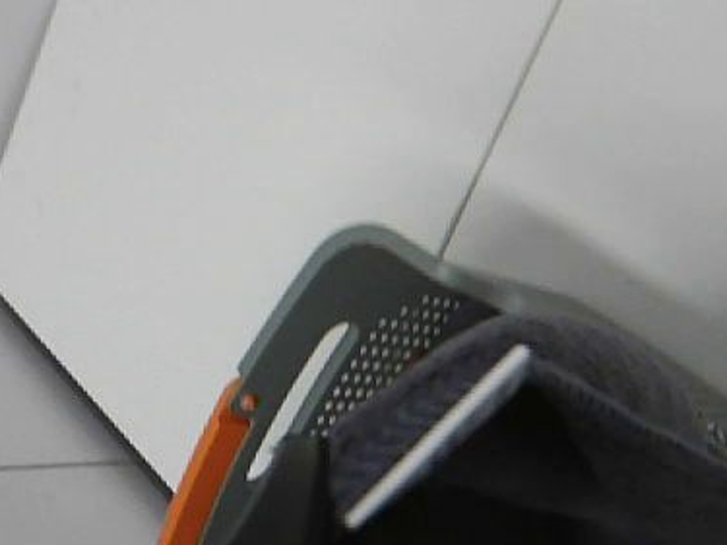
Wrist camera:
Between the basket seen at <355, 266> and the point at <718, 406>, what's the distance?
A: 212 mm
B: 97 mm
A
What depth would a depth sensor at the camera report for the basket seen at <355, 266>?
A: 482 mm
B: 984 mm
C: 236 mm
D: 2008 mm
A
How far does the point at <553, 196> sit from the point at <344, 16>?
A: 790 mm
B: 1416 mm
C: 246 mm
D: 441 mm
C
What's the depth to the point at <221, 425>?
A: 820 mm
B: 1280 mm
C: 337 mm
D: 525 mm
D
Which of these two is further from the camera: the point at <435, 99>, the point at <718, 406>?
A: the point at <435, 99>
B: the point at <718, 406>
A
